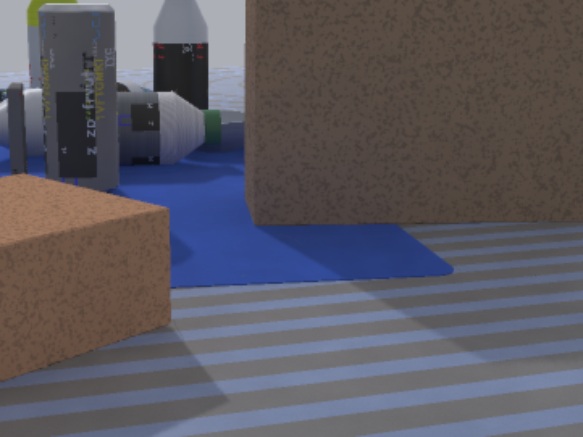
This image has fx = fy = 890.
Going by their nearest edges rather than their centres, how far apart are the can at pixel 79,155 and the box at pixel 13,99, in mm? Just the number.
14
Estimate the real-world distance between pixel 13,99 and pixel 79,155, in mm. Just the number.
61
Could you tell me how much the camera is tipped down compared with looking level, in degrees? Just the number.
14
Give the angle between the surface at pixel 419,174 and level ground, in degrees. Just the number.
90
